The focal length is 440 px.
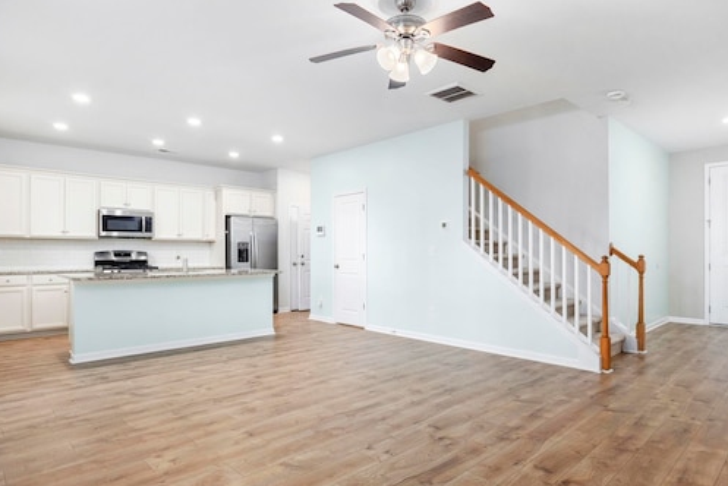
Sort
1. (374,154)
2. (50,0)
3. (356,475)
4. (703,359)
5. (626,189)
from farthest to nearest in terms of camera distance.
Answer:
(374,154), (626,189), (703,359), (50,0), (356,475)

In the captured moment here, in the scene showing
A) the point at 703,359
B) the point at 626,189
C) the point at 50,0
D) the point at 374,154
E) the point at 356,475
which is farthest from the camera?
the point at 374,154

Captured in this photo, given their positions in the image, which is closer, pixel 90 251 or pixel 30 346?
pixel 30 346

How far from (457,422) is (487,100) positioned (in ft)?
11.2

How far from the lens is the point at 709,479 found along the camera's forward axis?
7.14 ft

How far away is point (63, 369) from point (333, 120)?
158 inches

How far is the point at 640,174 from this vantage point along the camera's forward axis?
6.06 meters

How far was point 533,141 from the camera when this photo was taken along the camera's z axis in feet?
19.5

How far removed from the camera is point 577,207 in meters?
5.49

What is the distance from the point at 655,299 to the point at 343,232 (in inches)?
194

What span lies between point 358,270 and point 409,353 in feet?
7.07

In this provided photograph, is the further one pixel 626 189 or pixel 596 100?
pixel 626 189

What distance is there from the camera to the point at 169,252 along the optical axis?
8031 mm

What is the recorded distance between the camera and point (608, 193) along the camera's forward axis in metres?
5.16

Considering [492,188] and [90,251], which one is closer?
[492,188]

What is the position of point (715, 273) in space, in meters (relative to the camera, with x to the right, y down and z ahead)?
(5.45, 0.47, 6.58)

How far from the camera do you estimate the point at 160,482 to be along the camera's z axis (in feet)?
7.42

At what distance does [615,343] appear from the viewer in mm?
4928

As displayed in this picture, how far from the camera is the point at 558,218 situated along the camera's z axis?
5.69m

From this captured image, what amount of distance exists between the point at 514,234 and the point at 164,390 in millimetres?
4757

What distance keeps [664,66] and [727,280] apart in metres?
4.47

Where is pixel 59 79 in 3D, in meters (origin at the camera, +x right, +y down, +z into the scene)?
(-2.88, -1.54, 4.35)

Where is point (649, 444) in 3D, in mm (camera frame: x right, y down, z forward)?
(1764, 1243, 2594)
